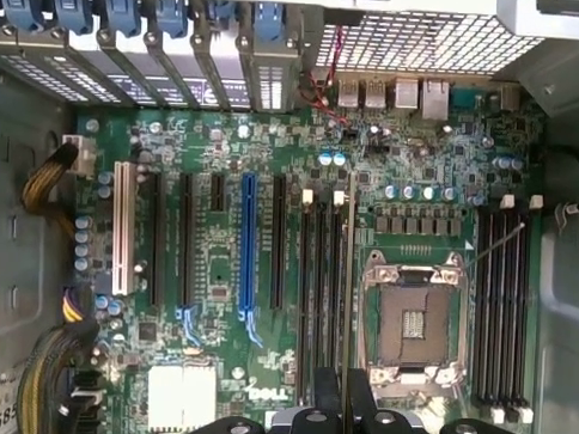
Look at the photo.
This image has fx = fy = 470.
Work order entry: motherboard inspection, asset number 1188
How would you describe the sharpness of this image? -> The image is a little soft, so the finest details on the board are hard to make out.
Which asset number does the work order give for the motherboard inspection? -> The work order gives asset number 1188.
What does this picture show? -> It shows the inside of an open computer case from above, with a green Dell motherboard, expansion slots, memory slots, a processor socket and part of a gripper at the bottom edge.
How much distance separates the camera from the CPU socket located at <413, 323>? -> The depth is 32.2 centimeters.
